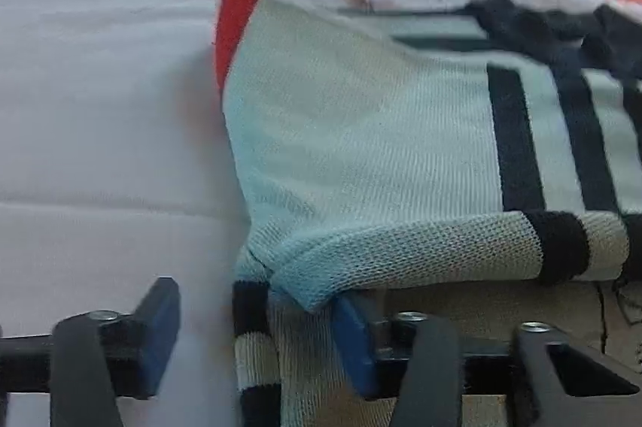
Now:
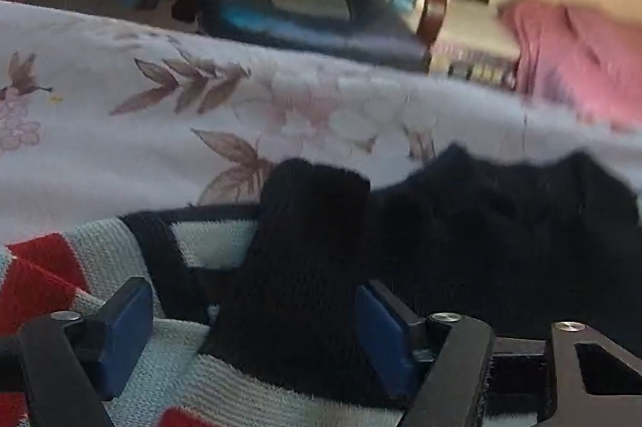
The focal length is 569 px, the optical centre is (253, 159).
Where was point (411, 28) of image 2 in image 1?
hidden
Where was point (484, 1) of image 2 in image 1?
out of view
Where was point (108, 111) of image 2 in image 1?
out of view
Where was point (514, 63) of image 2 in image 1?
hidden
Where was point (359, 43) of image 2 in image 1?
hidden
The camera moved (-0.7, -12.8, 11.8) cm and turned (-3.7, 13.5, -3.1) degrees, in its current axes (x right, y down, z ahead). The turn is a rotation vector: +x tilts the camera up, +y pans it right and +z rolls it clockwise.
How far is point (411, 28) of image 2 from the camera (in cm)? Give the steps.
Same point in image 1: hidden, so can't triangulate
Estimated depth ≈ 121.0 cm
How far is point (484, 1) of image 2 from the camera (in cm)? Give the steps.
Same point in image 1: out of view, so can't triangulate
Estimated depth ≈ 156.7 cm
